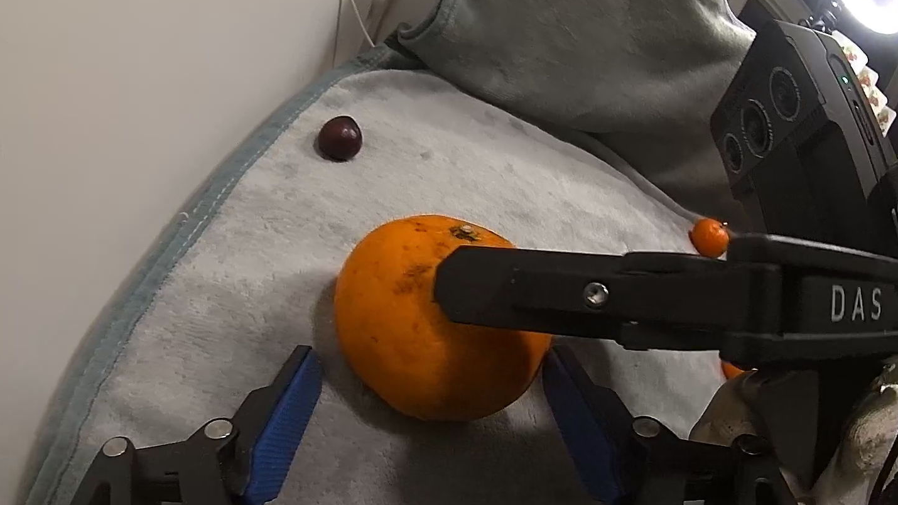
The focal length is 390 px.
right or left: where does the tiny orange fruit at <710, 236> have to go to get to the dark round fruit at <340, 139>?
Left
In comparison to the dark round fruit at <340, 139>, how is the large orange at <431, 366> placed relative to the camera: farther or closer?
Closer
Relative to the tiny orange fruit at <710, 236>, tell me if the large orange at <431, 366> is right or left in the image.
Left
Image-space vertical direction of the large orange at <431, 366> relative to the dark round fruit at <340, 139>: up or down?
Down
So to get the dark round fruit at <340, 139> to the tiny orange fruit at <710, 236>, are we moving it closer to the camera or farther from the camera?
Farther
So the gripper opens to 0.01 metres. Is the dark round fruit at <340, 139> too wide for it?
Yes
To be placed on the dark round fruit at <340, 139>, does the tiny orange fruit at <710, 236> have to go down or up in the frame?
Up
